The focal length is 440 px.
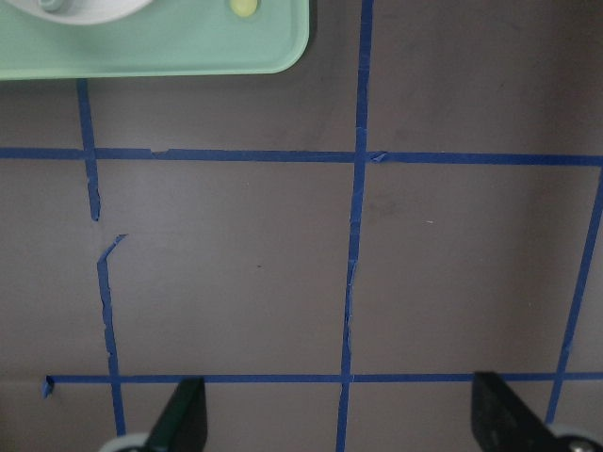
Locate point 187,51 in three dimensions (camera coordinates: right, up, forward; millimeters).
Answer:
(-96, 147, 364)

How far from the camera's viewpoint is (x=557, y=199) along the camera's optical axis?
41.9 centimetres

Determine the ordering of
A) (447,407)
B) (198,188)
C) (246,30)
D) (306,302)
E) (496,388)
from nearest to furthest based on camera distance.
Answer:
(496,388) → (246,30) → (198,188) → (306,302) → (447,407)

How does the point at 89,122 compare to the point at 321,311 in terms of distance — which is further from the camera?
the point at 321,311

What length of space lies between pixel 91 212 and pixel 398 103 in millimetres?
296

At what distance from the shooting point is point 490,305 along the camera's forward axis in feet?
1.482

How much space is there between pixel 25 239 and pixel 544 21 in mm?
503

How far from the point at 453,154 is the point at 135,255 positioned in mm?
314

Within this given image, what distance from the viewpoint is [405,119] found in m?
0.390

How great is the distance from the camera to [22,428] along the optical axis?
474 millimetres

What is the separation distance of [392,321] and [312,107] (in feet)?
0.754

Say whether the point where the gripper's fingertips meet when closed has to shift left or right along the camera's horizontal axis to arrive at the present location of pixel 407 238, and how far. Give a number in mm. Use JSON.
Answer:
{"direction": "right", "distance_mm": 89}

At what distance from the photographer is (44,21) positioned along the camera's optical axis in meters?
0.353

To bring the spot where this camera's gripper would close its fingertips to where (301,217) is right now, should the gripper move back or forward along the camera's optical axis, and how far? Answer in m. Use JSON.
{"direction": "forward", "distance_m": 0.254}

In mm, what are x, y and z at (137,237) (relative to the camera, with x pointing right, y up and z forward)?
(-157, -10, 413)

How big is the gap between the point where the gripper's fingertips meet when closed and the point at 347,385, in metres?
0.336

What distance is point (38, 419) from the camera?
1.546 ft

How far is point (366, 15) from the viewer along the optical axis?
14.30 inches

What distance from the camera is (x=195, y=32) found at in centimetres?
36.0

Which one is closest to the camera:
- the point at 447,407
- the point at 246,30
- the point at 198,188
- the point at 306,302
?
the point at 246,30

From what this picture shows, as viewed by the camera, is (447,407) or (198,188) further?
(447,407)

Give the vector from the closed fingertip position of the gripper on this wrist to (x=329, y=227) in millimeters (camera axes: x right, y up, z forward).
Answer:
(13, 58, 258)

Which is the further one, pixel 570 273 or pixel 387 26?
pixel 570 273

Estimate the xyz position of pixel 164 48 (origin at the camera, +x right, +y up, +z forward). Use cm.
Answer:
(-11.5, 14.9, 36.3)

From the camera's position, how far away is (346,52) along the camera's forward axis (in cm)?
37.1

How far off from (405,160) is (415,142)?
1.8 cm

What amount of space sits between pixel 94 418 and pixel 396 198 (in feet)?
1.304
